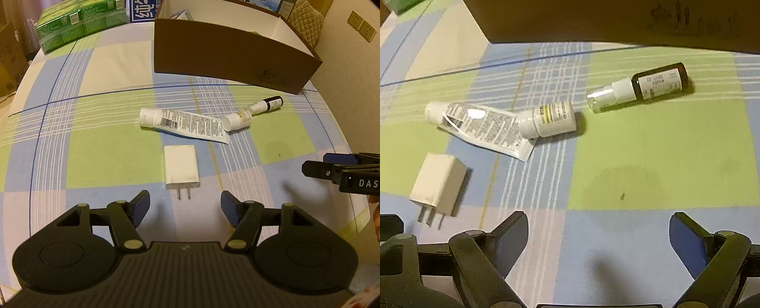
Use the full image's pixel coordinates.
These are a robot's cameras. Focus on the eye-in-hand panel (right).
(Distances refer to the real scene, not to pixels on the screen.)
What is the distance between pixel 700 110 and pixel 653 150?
5.6cm

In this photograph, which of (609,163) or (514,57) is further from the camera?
(514,57)

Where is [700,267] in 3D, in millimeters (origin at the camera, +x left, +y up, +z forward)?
(-42, -38, 95)

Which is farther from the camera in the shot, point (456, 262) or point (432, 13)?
point (432, 13)

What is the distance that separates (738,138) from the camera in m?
0.232

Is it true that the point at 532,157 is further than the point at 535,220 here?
Yes

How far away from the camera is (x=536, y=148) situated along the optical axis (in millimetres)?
290

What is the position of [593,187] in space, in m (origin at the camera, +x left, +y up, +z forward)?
(-0.019, -0.027, 0.253)

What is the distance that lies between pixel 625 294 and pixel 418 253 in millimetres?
161

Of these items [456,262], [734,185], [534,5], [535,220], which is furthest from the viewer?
[534,5]

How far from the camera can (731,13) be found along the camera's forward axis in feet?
0.774

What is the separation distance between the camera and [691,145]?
0.242 metres

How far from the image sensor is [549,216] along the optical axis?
25.2 centimetres

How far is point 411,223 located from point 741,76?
0.354 m

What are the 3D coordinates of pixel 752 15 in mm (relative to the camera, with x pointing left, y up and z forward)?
(-159, 121, 227)

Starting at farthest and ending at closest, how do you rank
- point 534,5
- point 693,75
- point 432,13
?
1. point 432,13
2. point 534,5
3. point 693,75

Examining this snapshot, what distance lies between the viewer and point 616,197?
242mm

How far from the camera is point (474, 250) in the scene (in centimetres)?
8.7

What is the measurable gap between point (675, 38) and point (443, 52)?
32.9 centimetres

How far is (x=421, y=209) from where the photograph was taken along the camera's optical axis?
0.968 feet

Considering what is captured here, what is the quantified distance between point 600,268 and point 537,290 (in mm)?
51

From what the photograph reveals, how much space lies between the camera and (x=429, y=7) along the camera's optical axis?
0.537 meters

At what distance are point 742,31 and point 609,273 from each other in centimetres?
24.0
